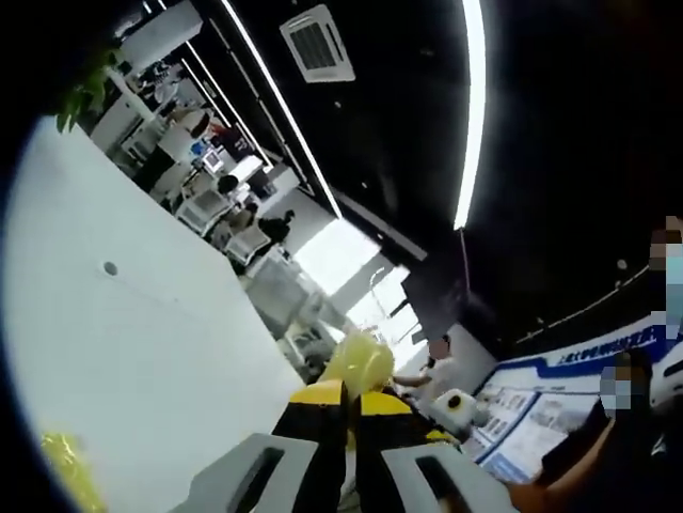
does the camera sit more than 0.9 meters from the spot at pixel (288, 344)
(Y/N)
Y
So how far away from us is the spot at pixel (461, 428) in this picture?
0.24 meters from the camera.
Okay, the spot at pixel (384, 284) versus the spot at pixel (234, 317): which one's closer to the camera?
It looks like the spot at pixel (234, 317) is nearer.
